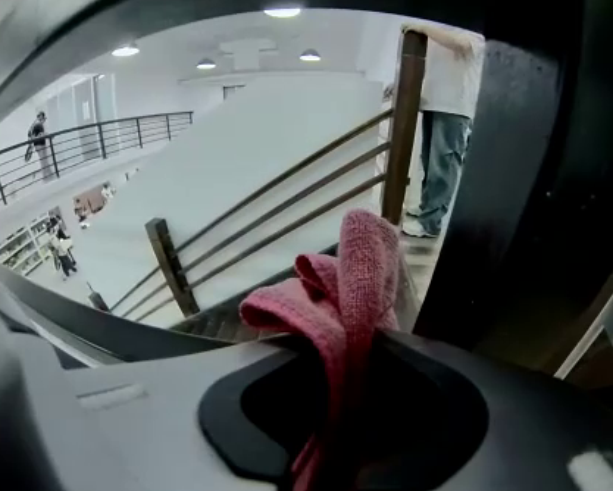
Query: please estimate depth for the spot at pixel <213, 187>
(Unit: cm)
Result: 153.4 cm
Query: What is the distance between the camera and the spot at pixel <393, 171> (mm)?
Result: 1157 mm
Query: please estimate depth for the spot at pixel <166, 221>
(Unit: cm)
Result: 178.0 cm
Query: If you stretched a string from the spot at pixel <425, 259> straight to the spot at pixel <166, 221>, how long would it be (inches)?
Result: 77.6 in
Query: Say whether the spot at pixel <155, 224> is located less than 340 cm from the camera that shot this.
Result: Yes
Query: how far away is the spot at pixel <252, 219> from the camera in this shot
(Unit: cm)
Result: 158.7 cm
